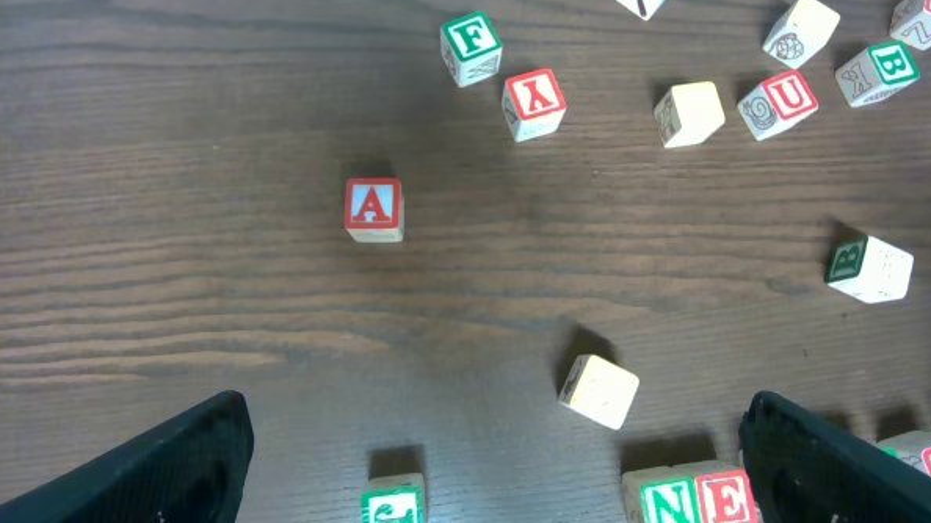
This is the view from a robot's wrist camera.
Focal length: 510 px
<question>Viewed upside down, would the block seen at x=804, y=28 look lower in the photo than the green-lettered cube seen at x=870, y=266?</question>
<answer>Yes</answer>
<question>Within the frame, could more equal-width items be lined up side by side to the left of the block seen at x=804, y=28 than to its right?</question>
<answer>Yes</answer>
